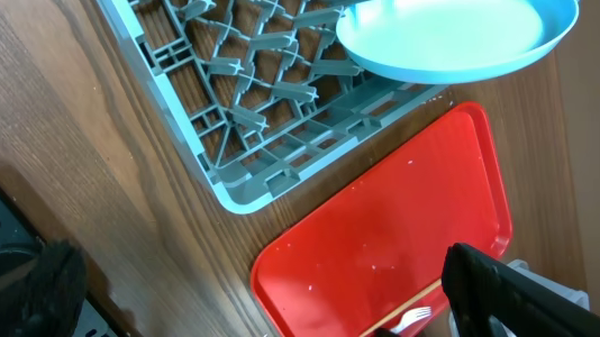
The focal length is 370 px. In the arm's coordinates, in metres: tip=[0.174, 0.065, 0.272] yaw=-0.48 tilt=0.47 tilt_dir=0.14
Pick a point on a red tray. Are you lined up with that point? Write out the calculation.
Red tray: at (355, 260)
Where the gripper would land: (152, 117)
Offset right in the image ≈ 0.254 m
Offset up in the image ≈ -0.206 m
Image right, in the arm's axes = (cos(yaw), sin(yaw)) = (cos(-0.48), sin(-0.48)) = (0.887, -0.462)
Image up, in the arm's axes = (-sin(yaw), cos(yaw)) = (0.462, 0.887)
Move = offset right × image right + offset up × image up = 0.254 × (0.887, -0.462) + (-0.206) × (0.462, 0.887) = (0.130, -0.300) m
New position = tip + move = (0.174, 0.065) + (0.130, -0.300) = (0.304, -0.235) m
Distance to move = √(0.130² + (-0.300)²) = 0.327 m
Lined up (within 0.02 m)? 0.327 ≥ 0.02, so no
